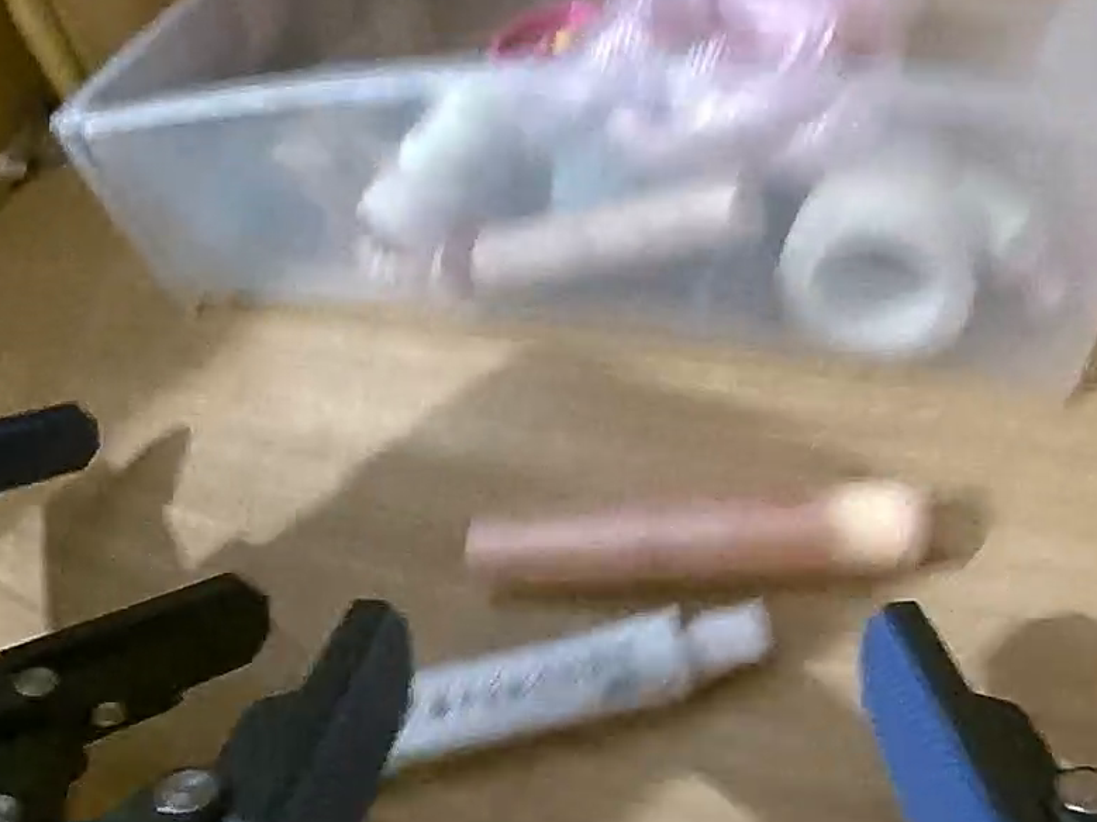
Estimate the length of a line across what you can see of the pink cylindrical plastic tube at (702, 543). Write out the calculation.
Physical size ≈ 8.8 cm
Endpoints: (468, 565), (932, 523)
Apparent size = √((932 - 468)² + (565 - 523)²) = 466 px
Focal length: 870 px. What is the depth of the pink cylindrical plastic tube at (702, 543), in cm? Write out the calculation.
Depth = focal length · physical size / apparent size = 870 · 8.8 / 466 = 16.4 cm
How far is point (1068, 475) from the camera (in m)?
0.159
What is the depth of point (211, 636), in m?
0.142
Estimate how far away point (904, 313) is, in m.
0.166
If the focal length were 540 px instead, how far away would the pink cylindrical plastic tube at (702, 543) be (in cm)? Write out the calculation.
Depth = focal length · physical size / apparent size = 540 · 8.8 / 466 = 10.2 cm
